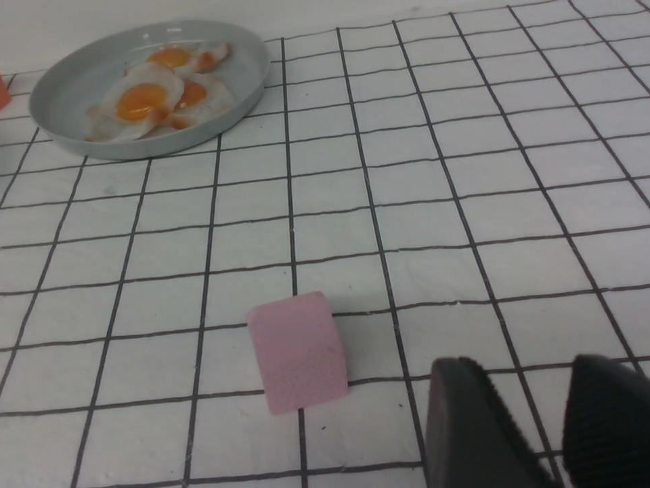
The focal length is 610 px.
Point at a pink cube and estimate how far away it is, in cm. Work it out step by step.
Pixel: (292, 326)
Endpoints: (285, 298), (312, 404)
Apparent size = sqrt((312 - 285)^2 + (404 - 298)^2) = 109 px
Physical size: about 4.7 cm
Distance from the camera = focal length * physical size / apparent size = 610 * 4.7 / 109 = 26.3 cm
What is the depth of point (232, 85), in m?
0.48
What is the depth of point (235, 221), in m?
0.37
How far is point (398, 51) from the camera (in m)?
0.49
